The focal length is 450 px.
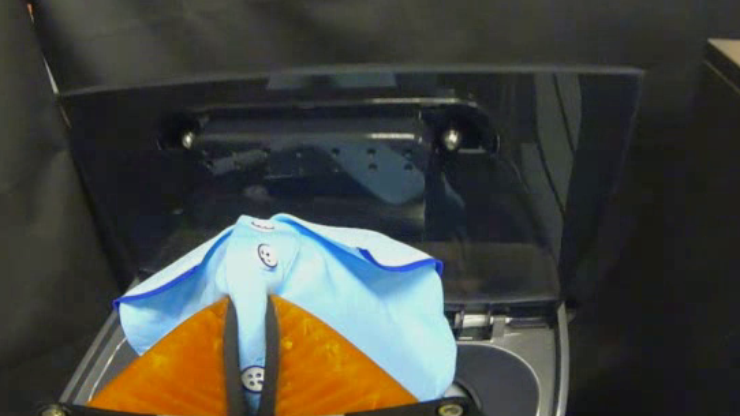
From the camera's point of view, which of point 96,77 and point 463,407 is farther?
point 96,77

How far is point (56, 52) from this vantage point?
546mm

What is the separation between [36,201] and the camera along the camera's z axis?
585 mm

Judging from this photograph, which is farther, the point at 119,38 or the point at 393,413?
the point at 119,38

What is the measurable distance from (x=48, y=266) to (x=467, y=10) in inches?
34.53

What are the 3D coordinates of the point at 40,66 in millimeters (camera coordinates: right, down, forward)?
(-516, -238, 530)

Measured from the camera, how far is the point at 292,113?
24.1 cm

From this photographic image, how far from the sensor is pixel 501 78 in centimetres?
21.9

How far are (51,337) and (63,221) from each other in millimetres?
267

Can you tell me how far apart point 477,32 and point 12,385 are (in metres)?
1.105

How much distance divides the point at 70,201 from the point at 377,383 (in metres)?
0.743

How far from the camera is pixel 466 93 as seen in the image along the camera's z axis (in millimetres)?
226

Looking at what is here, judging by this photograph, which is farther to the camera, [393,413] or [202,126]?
[202,126]

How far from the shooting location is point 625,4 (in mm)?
629

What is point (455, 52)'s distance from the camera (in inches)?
28.20

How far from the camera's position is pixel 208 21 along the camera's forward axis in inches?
24.47

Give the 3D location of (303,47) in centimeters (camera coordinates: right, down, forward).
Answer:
(-10.4, -30.3, 68.6)
